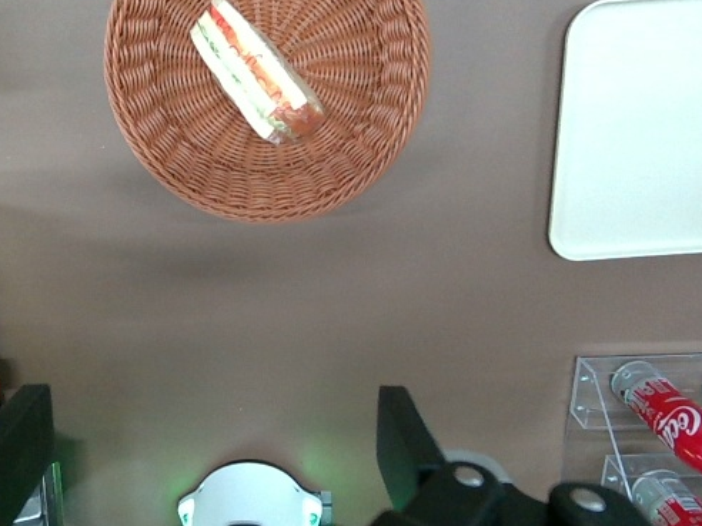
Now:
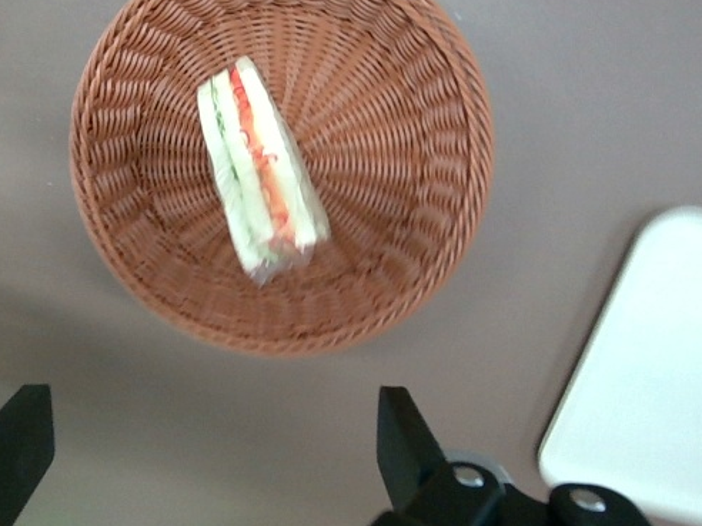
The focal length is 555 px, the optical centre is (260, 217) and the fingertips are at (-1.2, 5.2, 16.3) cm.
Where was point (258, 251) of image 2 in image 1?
[269, 122]
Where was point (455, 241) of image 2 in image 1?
[417, 81]
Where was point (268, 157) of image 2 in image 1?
[256, 57]
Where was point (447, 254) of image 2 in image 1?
[414, 93]
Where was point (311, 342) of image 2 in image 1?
[336, 195]
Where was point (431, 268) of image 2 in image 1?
[406, 108]
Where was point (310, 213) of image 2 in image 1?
[299, 87]
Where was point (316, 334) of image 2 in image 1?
[337, 188]
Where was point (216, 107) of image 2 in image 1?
[207, 39]
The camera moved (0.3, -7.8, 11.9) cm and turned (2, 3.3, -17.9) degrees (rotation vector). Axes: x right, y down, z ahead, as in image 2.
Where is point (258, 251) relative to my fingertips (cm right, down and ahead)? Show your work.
In image 1: (269, 122)
Lens distortion: small
With the camera's turn undone = (269, 122) rotated by (-2, -3.3, 17.9) degrees = (263, 144)
Shift in y = 144 − 251 = -107 px
Pixels from centre = 144 − 217 = -73 px
Depth = (focal length × move down − pixels from centre × move ahead) ÷ shift = (555 × (-7.8) − (-73) × 11.9) ÷ (-107) = (-4329 − (-868.7)) ÷ (-107) = -3460.3 ÷ (-107) = 32.3 cm
Right of the camera = (x − centre x) × depth ÷ focal length = (258 − 260) × 32.3 ÷ 555 = -0.1 cm
Down from the camera = (y − centre y) × depth ÷ focal length = (251 − 217) × 32.3 ÷ 555 = 2.0 cm
Offset = (right, down, depth) − fingertips = (-0.1, 2.0, 32.3) − (-1.2, 5.2, 16.3) = (1.1, -3.2, 16.0) cm
Between the fingers? no
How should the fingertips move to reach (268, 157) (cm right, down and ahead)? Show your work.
In image 1: (256, 57)
Lens distortion: small
With the camera's turn undone = (256, 57) rotated by (-2, -3.3, 17.9) degrees = (271, 79)
Shift in y = 79 − 157 = -78 px
Pixels from centre = 79 − 217 = -138 px
Depth = (focal length × move down − pixels from centre × move ahead) ÷ shift = (555 × (-7.8) − (-138) × 11.9) ÷ (-78) = (-4329 − (-1642.2)) ÷ (-78) = -2686.8 ÷ (-78) = 34.4 cm
Right of the camera = (x − centre x) × depth ÷ focal length = (268 − 260) × 34.4 ÷ 555 = 0.5 cm
Down from the camera = (y − centre y) × depth ÷ focal length = (157 − 217) × 34.4 ÷ 555 = -3.7 cm
Offset = (right, down, depth) − fingertips = (0.5, -3.7, 34.4) − (-1.2, 5.2, 16.3) = (1.7, -8.9, 18.1) cm
Between the fingers? no
